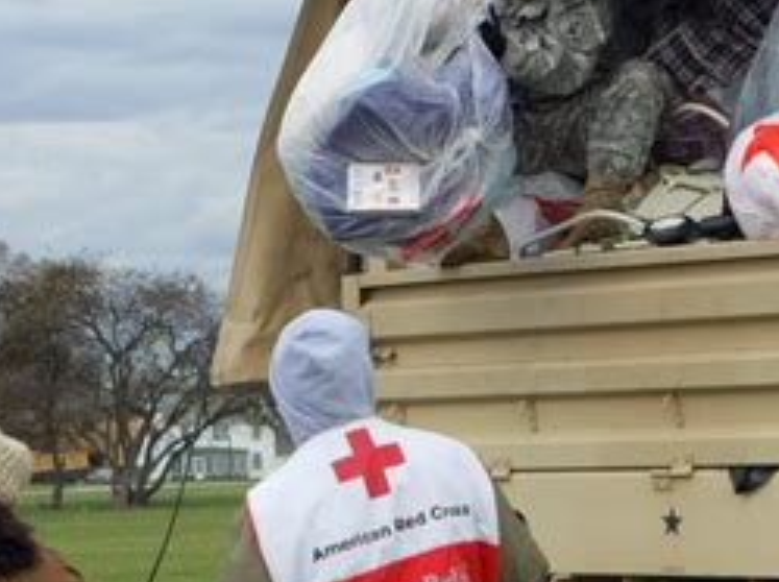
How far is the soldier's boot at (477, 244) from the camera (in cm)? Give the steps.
Edges: (442, 268), (497, 218)
Actual size ≈ 19.3 cm
Size in pixels = √((497 − 442)² + (268 − 218)²) = 74 px
Focal length ≈ 2920 px
Distance from the camera = focal length × actual size / size in pixels = 2920 × 19.3 / 74 = 761.6 cm
